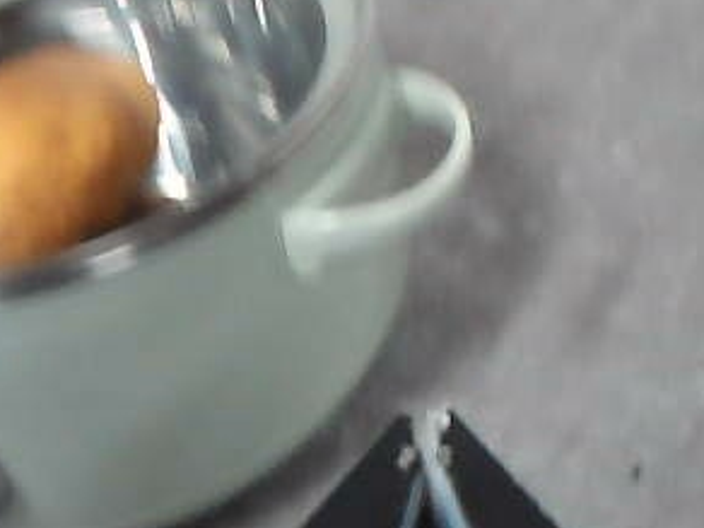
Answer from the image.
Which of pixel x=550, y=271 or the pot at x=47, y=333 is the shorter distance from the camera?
pot at x=47, y=333

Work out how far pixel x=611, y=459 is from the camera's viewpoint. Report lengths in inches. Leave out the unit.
14.6

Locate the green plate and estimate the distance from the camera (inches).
Green plate not found

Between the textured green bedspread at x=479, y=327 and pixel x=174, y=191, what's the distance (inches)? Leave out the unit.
No textured green bedspread in this image

